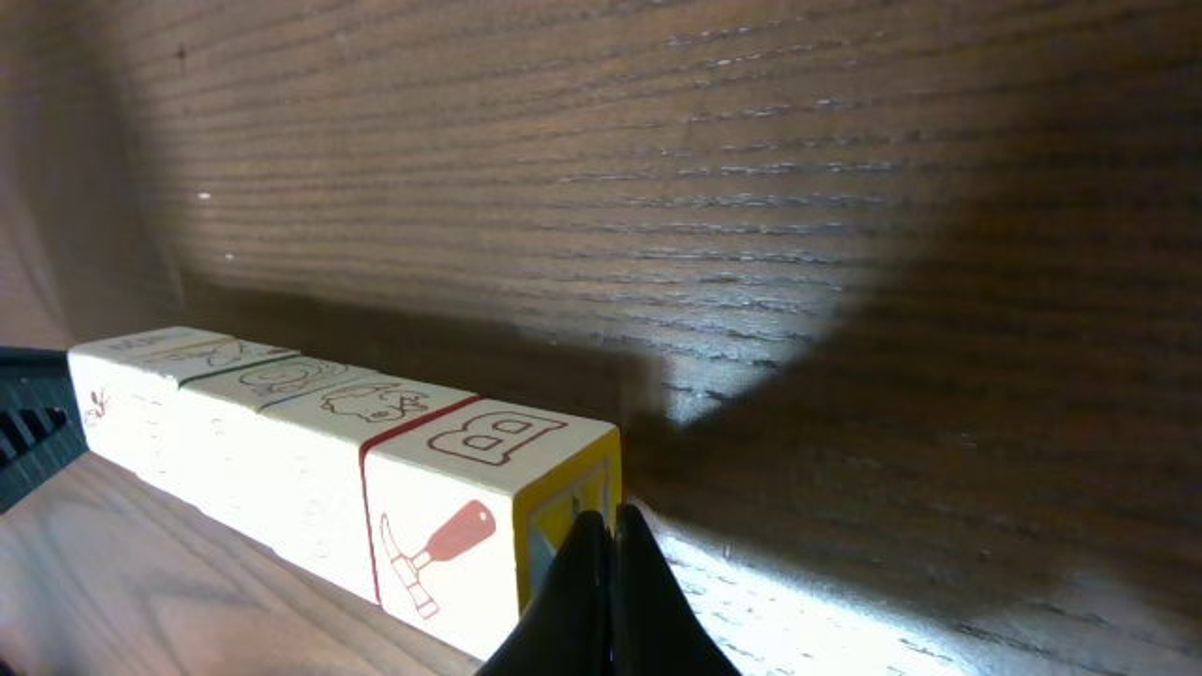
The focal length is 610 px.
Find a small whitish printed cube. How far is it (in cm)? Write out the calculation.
Pixel: (348, 415)
Opposite edges: (293, 561), (384, 375)
Size in the image = √((384 - 293)² + (561 - 375)²) = 207 px
Real size ≈ 3.7 cm
Distance = focal length · real size / size in the image = 610 · 3.7 / 207 = 10.9 cm
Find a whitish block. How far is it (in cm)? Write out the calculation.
Pixel: (231, 447)
Opposite edges: (203, 510), (291, 357)
Size in the image = √((291 - 203)² + (510 - 357)²) = 177 px
Real size ≈ 3.5 cm
Distance = focal length · real size / size in the image = 610 · 3.5 / 177 = 12.1 cm
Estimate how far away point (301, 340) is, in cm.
14.9
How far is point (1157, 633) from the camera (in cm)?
6.9
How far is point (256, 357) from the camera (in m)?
0.14
